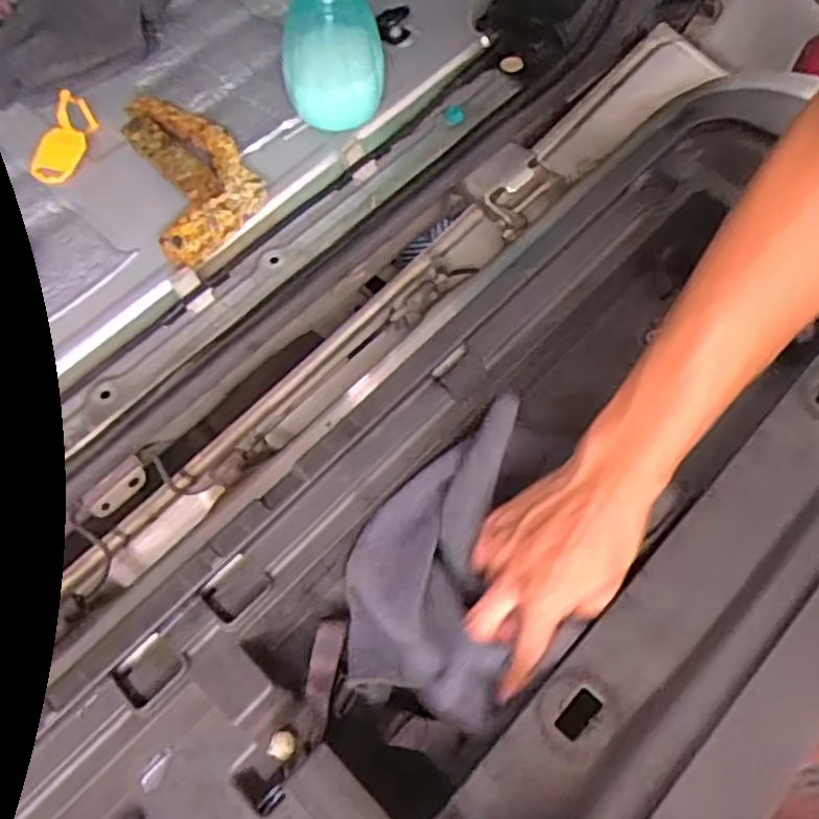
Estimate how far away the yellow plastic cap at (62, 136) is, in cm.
65.1
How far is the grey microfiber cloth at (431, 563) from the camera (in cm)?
48.1
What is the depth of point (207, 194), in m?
0.597
